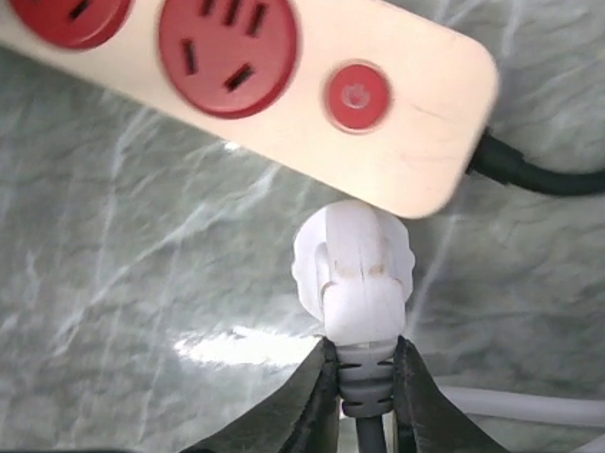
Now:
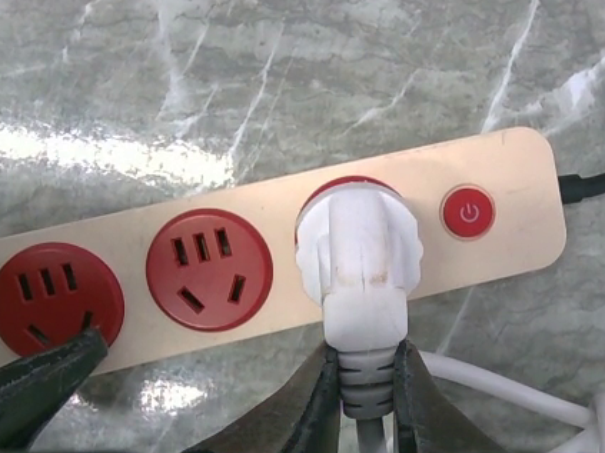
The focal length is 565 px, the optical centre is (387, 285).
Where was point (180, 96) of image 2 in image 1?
hidden
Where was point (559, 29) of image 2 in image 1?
out of view
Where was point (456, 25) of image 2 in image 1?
out of view
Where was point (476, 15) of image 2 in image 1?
out of view
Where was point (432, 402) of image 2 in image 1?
on the gripper
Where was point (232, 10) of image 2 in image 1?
out of view
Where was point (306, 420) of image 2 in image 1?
on the gripper
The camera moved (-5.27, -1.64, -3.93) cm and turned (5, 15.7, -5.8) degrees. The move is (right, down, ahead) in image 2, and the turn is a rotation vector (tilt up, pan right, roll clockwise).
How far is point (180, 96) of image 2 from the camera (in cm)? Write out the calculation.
Match in image 1: hidden, so can't triangulate
Depth by eye ≈ 18.8 cm
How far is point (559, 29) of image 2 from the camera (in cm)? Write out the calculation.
Match in image 1: out of view, so can't triangulate
Depth by eye ≈ 20.0 cm
